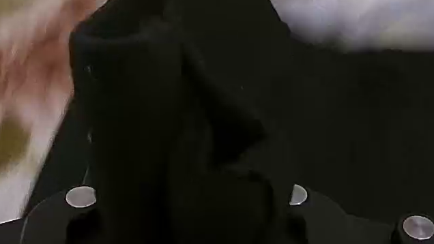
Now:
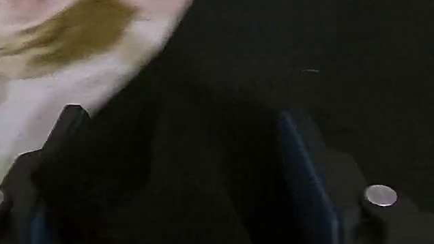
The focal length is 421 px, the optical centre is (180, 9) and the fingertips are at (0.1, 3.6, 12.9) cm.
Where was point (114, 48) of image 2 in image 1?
[21, 162]
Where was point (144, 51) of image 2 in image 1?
[39, 163]
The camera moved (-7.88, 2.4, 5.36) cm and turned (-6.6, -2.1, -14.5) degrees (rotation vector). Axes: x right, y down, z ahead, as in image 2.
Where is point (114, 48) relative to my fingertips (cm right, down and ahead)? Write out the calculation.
Same point in image 1: (21, 162)
Lens distortion: too large to triangulate
Depth by eye ≈ 20.1 cm
Right of the camera = (x - centre x) * depth / focal length = (114 - 180) * 20.1 / 421 = -3.2 cm
Down from the camera = (y - centre y) * depth / focal length = (48 - 9) * 20.1 / 421 = 1.9 cm
Offset = (right, down, depth) - fingertips = (-3.2, 1.9, 20.1) - (0.1, 3.6, 12.9) = (-3.3, -1.7, 7.2) cm
Would the fingertips close on that exact spot? no
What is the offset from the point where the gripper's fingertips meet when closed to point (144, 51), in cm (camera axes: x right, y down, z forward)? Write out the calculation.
Same point in image 1: (39, 163)
Lens distortion: too large to triangulate
Depth by eye ≈ 19.7 cm
Right of the camera = (x - centre x) * depth / focal length = (144 - 180) * 19.7 / 421 = -1.7 cm
Down from the camera = (y - centre y) * depth / focal length = (51 - 9) * 19.7 / 421 = 2.0 cm
Offset = (right, down, depth) - fingertips = (-1.7, 2.0, 19.7) - (0.1, 3.6, 12.9) = (-1.8, -1.6, 6.8) cm
Would the fingertips close on that exact spot? no
